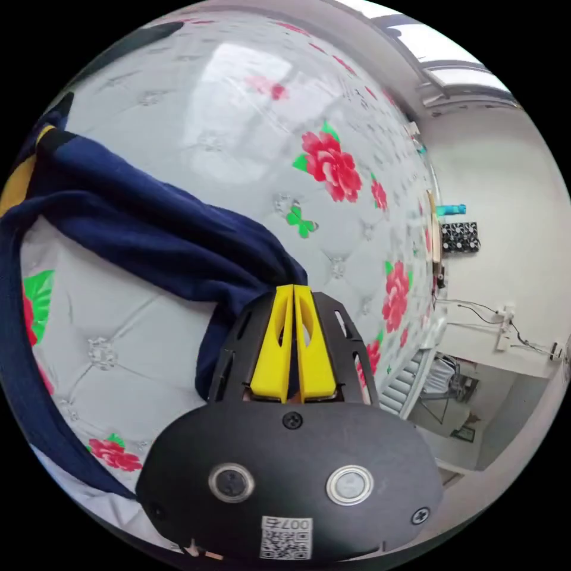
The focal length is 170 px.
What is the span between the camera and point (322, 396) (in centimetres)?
5.8

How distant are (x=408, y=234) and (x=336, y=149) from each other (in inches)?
14.07

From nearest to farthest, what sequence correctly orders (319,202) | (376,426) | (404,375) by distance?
(376,426), (319,202), (404,375)

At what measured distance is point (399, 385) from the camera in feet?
3.311

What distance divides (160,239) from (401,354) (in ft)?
2.292

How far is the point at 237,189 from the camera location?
0.155m

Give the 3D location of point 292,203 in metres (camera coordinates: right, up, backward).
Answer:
(0.008, 0.109, -0.193)

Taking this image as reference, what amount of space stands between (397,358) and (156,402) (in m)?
0.637

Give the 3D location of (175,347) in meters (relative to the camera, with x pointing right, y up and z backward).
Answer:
(-0.110, -0.055, -0.138)

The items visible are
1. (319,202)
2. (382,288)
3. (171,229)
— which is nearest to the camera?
(171,229)

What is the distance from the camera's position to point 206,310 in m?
0.153

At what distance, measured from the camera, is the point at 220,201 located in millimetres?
148

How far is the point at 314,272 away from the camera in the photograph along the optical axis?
8.75 inches

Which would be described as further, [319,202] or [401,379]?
[401,379]

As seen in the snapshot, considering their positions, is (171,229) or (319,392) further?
(171,229)

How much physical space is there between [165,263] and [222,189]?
9.3cm

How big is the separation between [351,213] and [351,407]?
0.939ft

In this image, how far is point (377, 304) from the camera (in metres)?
0.328

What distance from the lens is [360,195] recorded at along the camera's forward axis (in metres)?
0.267

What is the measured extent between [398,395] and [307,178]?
5.003 ft

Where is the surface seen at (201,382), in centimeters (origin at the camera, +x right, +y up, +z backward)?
(-9.0, -9.7, -14.8)

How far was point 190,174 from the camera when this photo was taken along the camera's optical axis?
0.415 feet

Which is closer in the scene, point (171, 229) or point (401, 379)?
point (171, 229)
